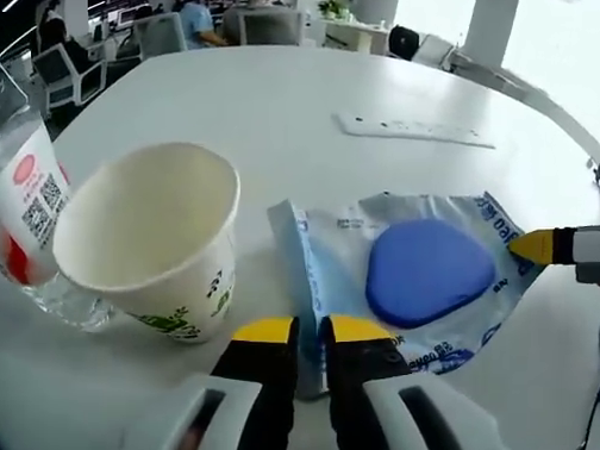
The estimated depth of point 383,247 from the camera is 6.1 in.
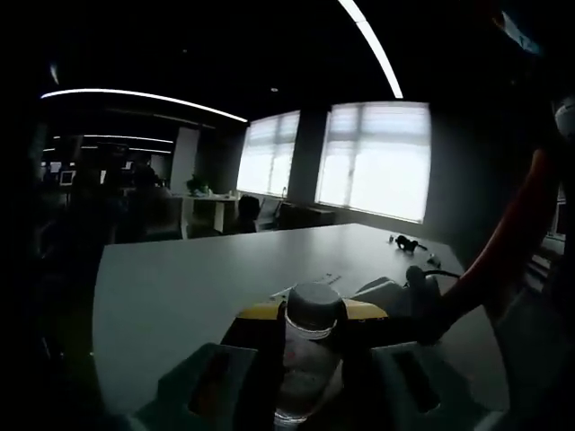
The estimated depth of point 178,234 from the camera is 59.2 in.
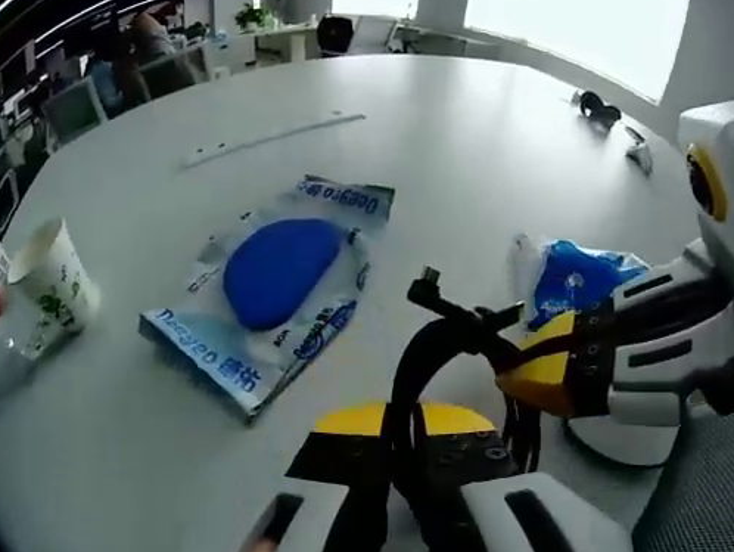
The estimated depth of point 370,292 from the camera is 9.0 in.
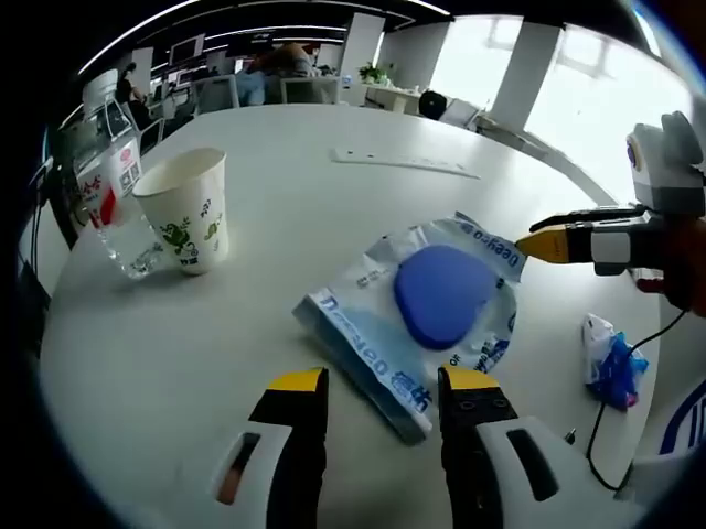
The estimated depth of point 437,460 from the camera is 3.9 in.
